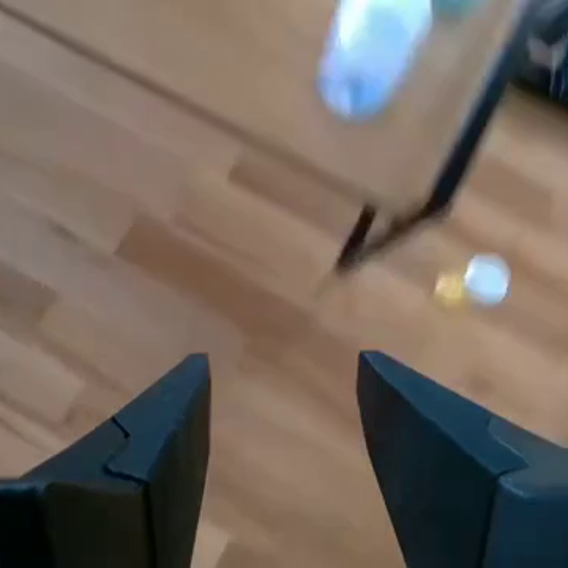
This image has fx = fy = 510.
[request] What's the z-distance of the shelf leg near column 362, row 237 from the camera, in centimeters?
[reply] about 39.4 cm
[request] Measure the sideways offset of the shelf leg near column 362, row 237 from the jaws. Report lengths in centimeters.
[reply] right: 8.1 cm
[request] From the tips of the fingers, how far forward along the approach axis is the small yellowish bottle near column 470, row 284, in centimeters?
[reply] about 27.3 cm
[request] Give me the side offset to the small yellowish bottle near column 470, row 284, measured from the fingertips. Report lengths in centimeters.
[reply] right: 16.5 cm
